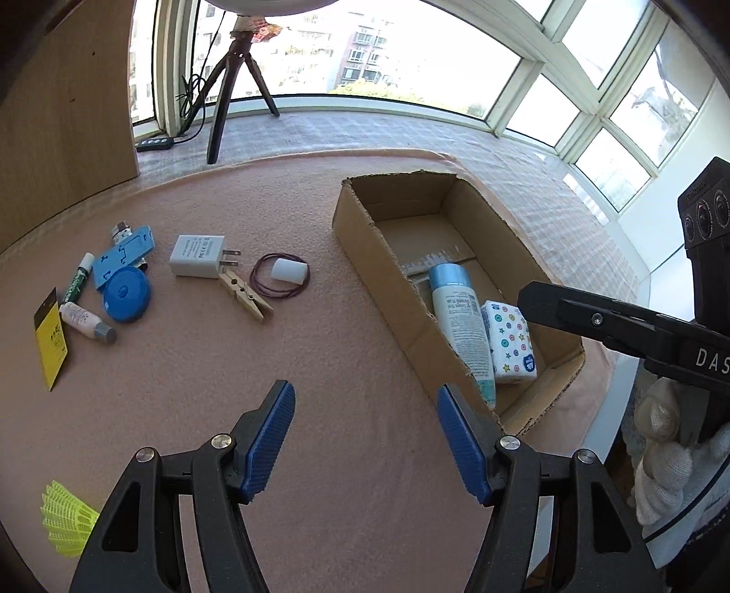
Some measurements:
Q: Estimate the camera's range to the surface at (528, 243).
A: Roughly 40.2 cm from the viewpoint.
Q: Estimate the distance between the camera and the surface at (506, 426).
A: That's 19.5 cm.
Q: Of the surface at (387, 94) and the surface at (217, 429), which sits deeper in the scene?
A: My answer is the surface at (387, 94).
Q: the depth at the surface at (569, 428)?
A: Estimated at 25.1 cm.
Q: Compute the depth of the surface at (449, 303) in camera coordinates.
A: Approximately 24.3 cm.
Q: Find the depth of the surface at (342, 425).
A: Maybe 19.7 cm.
Q: In three-dimensional space, how far apart are the surface at (506, 426) and the surface at (342, 425)?
A: Approximately 13.2 cm.
Q: What's the as-the-crow-flies distance from the surface at (387, 94) to the surface at (569, 428)?
A: 74.1 cm
